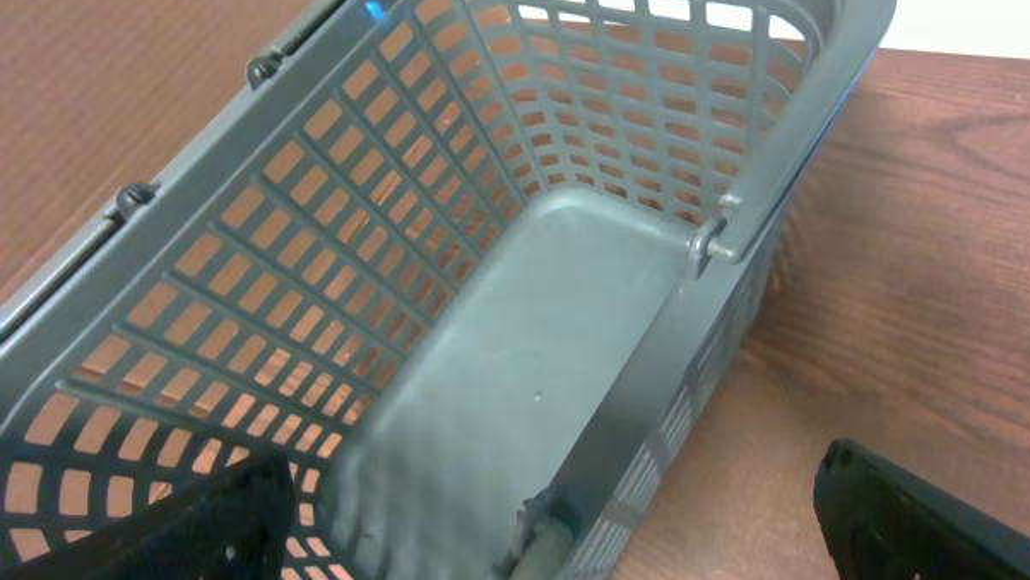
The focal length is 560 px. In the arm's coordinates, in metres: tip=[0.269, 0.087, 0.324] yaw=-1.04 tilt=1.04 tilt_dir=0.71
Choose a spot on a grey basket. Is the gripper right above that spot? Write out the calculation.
Grey basket: at (420, 288)
Spot straight below the gripper: (613, 521)
Error right in the picture ≈ -0.192 m
Error up in the picture ≈ 0.212 m
Picture right, in the arm's axes = (cos(yaw), sin(yaw)) = (cos(-1.04), sin(-1.04)) = (0.506, -0.862)
Picture up, in the arm's axes = (-sin(yaw), cos(yaw)) = (0.862, 0.506)
Move = error right · picture right + error up · picture up = -0.192 · (0.506, -0.862) + 0.212 · (0.862, 0.506) = (0.086, 0.273) m
New position = tip + move = (0.269, 0.087) + (0.086, 0.273) = (0.355, 0.360) m
Distance to move = √(0.086² + 0.273²) = 0.286 m
Lined up (within 0.02 m)? 0.286 ≥ 0.02, so no
